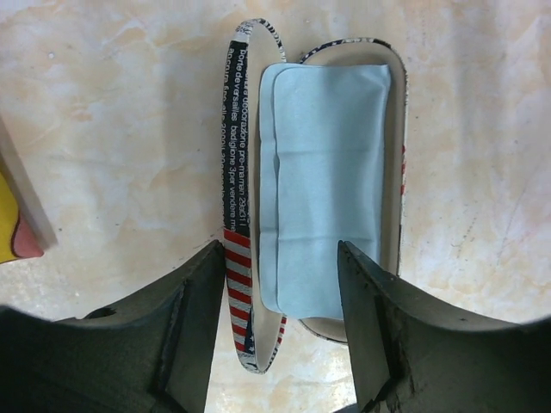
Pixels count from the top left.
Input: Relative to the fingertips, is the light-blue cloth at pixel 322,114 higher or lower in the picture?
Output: In the picture, the light-blue cloth at pixel 322,114 appears higher than the fingertips.
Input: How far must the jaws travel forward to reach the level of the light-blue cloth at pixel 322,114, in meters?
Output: 0.064 m or so.
